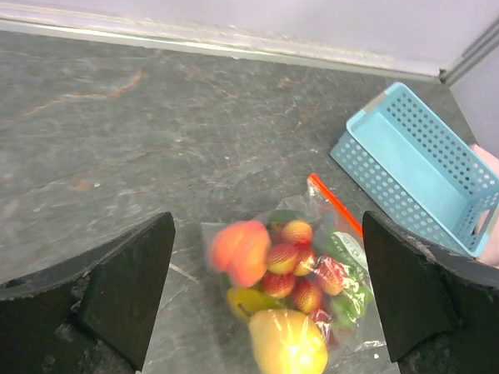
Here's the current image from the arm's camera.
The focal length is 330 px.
How deep is the bag at pixel column 291, row 268 relative to the fingertips, in the gripper's pointing direction? 2.9 inches forward.
how much do we shift the wrist sideways to center the fingers on the bag at pixel column 291, row 268 Just about 1.0 inches to the right.
State the lateral offset of the food at pixel column 289, row 348 with respect to the gripper tips. Just about 0.8 inches to the right.
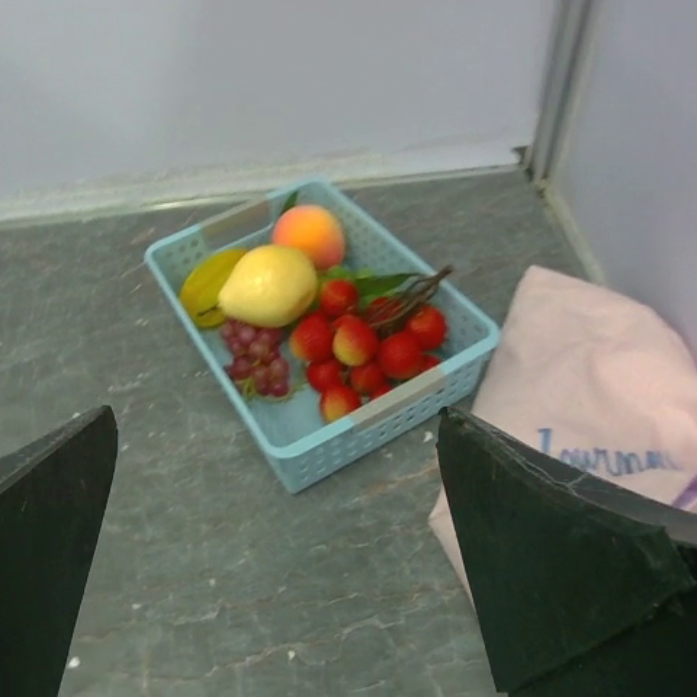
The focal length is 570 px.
How deep is the light blue basket at pixel column 305, row 449 relative to the fingertips, in the gripper's pointing direction? 4.5 inches forward.
how much do we shift the wrist sideways to center the fingers on the bag at pixel column 593, row 381 Just about 10.1 inches to the right.
State the lateral offset of the light blue basket at pixel column 305, row 449 with respect to the gripper tips. Just about 0.8 inches to the right.
